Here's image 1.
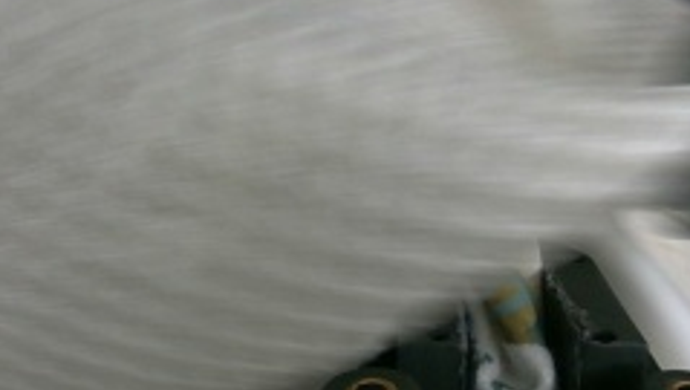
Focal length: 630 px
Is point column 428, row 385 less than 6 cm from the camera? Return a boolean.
false
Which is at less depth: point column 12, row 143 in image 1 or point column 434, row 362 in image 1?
point column 434, row 362 in image 1
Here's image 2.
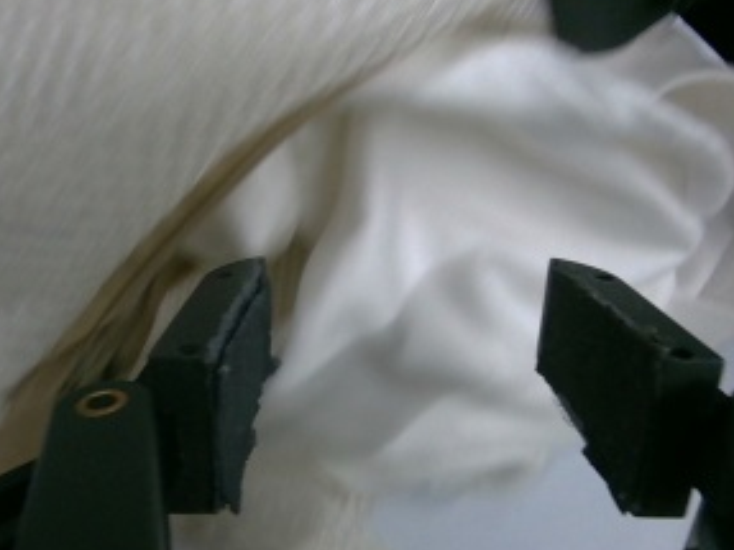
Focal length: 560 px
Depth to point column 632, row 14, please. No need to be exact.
12 cm
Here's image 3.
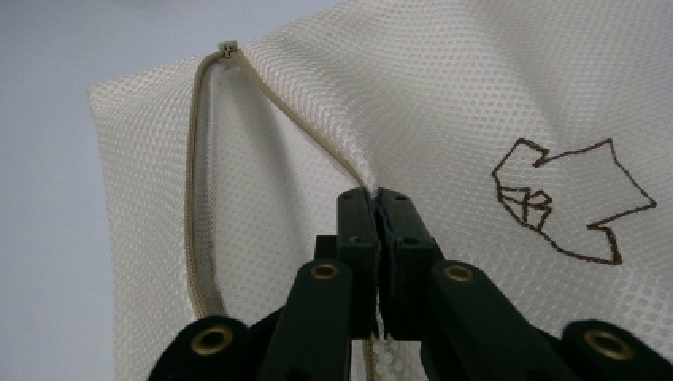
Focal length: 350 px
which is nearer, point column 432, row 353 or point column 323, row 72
point column 432, row 353
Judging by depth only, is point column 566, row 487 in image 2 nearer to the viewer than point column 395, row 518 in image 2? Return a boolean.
false
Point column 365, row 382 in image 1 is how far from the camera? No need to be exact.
7 cm
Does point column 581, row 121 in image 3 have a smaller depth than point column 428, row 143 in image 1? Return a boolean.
false
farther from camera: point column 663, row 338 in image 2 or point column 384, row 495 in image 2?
point column 384, row 495 in image 2
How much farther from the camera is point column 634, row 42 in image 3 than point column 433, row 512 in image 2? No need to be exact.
3 cm
